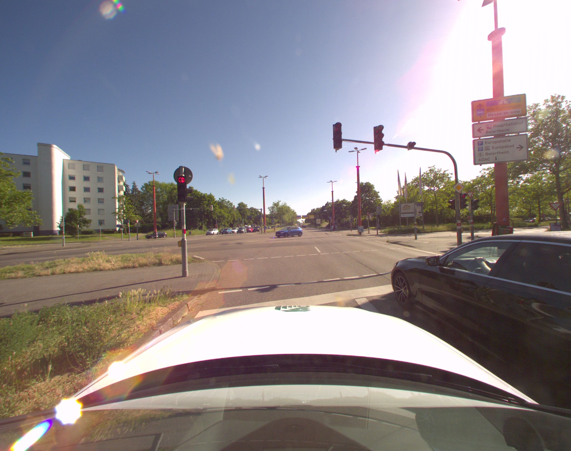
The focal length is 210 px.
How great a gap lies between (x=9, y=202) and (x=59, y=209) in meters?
16.3

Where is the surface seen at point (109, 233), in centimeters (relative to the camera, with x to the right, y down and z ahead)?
(-4394, 219, 5214)

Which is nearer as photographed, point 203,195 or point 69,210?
point 69,210

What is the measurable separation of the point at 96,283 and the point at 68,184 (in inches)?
2669

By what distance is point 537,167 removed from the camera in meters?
22.0

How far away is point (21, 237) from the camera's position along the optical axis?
4178 cm

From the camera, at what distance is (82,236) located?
149ft

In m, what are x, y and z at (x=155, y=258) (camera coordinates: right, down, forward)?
(-5.92, 1.50, 9.42)

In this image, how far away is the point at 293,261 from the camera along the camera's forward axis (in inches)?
370

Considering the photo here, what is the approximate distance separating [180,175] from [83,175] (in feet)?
225

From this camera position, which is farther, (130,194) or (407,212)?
(130,194)

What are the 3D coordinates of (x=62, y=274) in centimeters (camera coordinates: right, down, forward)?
(-840, 185, 790)

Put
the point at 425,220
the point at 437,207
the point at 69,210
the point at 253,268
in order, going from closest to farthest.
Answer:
the point at 253,268
the point at 437,207
the point at 69,210
the point at 425,220

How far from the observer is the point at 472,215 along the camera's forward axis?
65568 millimetres

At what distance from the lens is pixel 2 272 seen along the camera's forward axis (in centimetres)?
795

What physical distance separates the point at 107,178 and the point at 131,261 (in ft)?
209

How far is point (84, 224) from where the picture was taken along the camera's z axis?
44395mm

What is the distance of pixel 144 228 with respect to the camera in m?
57.0

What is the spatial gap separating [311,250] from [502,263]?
11.2 meters

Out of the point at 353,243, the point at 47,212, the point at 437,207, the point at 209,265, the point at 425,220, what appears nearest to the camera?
the point at 209,265

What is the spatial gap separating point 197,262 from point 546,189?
114ft

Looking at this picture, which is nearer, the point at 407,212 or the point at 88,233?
the point at 407,212

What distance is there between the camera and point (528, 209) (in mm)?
71175
